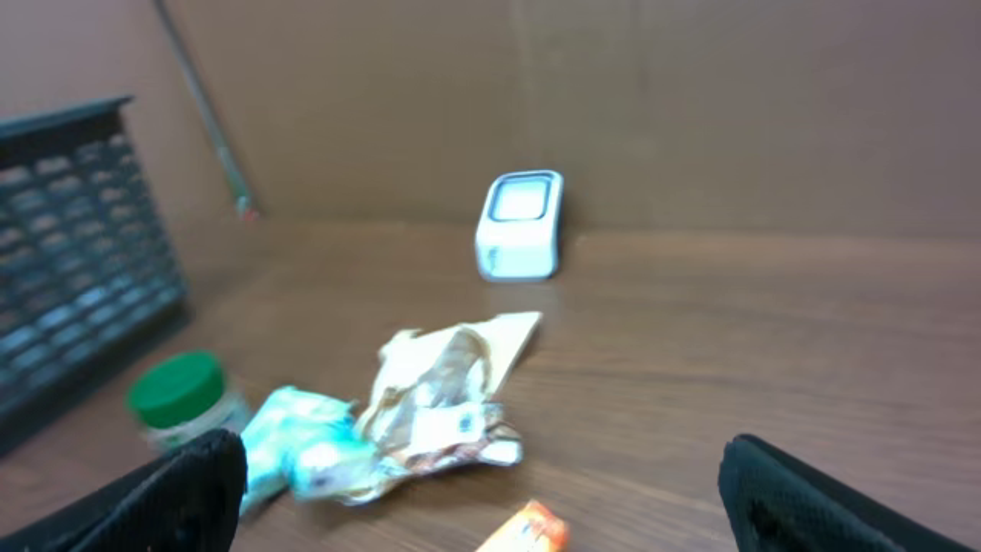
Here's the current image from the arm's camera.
Numbering them 1 and 2 from the right in this photo, which gets number 1, the orange packet @ 529,526 or the jar @ 186,404?

the orange packet

Which vertical rule-of-thirds line is the jar @ 186,404 farther from: right or left?

right

